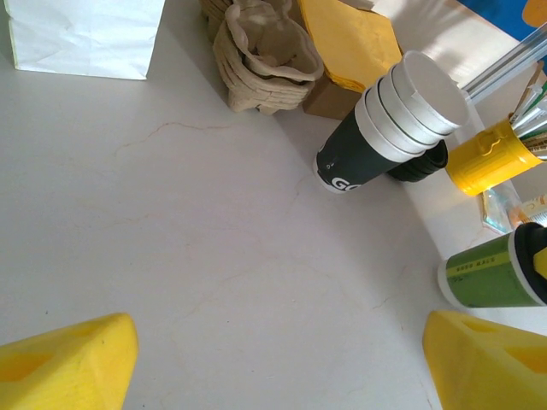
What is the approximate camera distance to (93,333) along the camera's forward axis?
0.078m

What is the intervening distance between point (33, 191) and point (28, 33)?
4.90 inches

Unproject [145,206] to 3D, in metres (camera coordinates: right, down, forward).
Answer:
(-0.111, 0.001, 0.290)

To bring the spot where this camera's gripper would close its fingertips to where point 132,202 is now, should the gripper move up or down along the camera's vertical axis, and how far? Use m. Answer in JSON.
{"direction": "up", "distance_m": 0.037}

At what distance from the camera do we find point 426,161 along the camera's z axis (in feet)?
1.442

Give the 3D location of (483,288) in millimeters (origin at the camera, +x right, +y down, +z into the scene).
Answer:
(230, 92, 365)

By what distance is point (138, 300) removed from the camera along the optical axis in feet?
0.835

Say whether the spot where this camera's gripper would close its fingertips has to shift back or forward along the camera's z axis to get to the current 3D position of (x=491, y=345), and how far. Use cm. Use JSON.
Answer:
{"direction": "back", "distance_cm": 2.4}

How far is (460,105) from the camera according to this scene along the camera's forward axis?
0.315 m

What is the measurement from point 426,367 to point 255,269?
22.3 centimetres

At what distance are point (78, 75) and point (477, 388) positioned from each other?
0.368 metres

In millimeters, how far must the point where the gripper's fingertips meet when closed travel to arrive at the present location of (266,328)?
214

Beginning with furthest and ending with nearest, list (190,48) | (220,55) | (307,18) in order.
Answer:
(307,18) → (190,48) → (220,55)

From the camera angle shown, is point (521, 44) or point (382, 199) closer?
point (382, 199)

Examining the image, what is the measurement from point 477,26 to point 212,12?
0.581 meters

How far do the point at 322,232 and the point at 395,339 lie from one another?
0.138 m

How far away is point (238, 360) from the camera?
270 mm

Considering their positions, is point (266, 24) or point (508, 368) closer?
point (508, 368)

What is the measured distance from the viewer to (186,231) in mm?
298

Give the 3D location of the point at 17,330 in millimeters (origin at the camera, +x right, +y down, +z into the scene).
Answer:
(-164, 80, 213)

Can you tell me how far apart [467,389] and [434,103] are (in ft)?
0.869

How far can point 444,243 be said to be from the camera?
0.478 meters

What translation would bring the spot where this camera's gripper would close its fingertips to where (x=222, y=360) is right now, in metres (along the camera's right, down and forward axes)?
(-0.042, 0.089, 0.171)

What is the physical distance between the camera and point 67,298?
0.233m

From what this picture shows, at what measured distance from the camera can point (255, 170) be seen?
36.7 cm

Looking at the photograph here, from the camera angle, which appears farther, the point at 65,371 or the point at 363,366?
the point at 363,366

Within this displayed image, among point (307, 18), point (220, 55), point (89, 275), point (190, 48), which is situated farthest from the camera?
point (307, 18)
